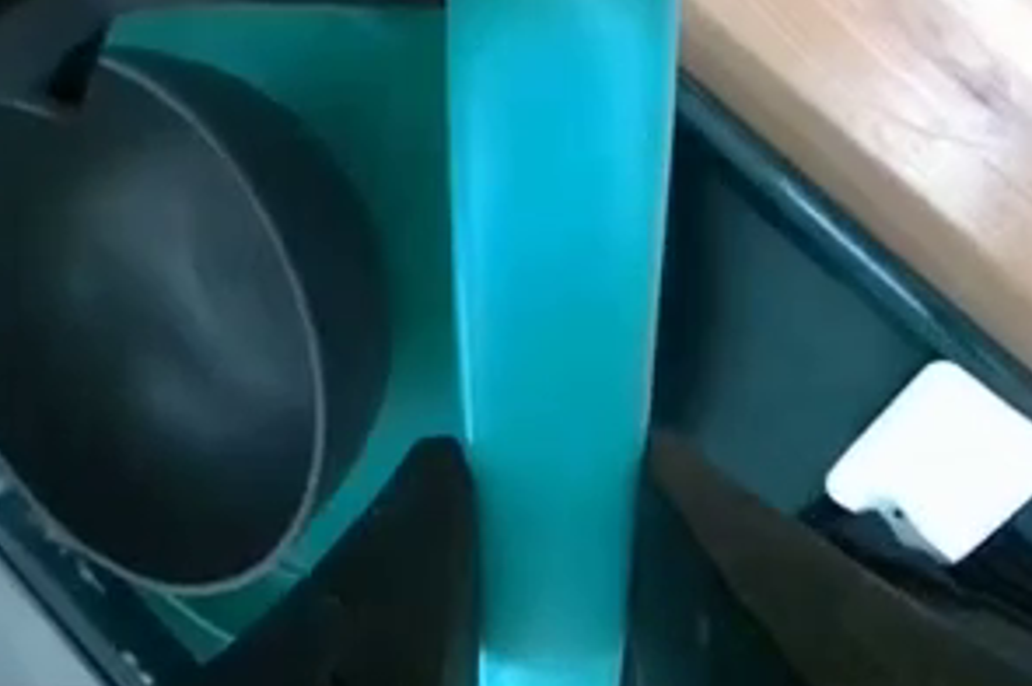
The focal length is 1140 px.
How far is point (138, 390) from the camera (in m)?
0.365
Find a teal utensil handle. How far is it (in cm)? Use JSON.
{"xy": [554, 180], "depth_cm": 9.8}
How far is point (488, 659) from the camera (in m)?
0.107
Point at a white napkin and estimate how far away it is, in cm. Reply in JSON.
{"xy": [942, 460], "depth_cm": 26.4}
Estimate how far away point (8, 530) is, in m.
0.497
